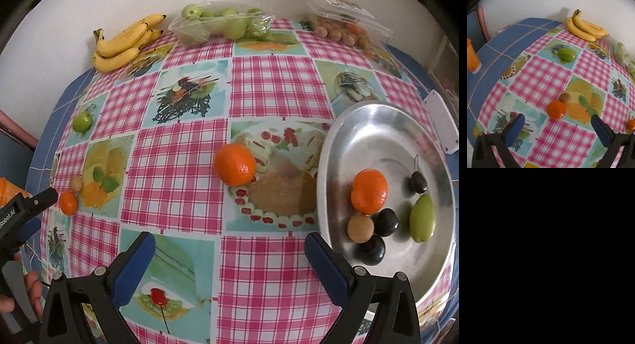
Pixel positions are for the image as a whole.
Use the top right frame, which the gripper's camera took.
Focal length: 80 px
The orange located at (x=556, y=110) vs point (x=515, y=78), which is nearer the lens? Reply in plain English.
The orange located at (x=556, y=110), by the look of it.
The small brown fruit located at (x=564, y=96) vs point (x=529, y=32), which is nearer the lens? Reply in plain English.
The small brown fruit located at (x=564, y=96), by the look of it.
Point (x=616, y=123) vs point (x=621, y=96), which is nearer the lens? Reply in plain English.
Point (x=616, y=123), by the look of it.
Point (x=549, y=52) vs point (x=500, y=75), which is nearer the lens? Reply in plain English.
Point (x=500, y=75), by the look of it.
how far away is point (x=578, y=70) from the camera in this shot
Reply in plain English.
Around 21.5 cm.
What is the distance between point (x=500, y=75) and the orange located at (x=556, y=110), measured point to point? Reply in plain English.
roughly 18.2 cm
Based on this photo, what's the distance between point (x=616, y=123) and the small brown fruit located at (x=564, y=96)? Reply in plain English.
About 18.0 cm apart.
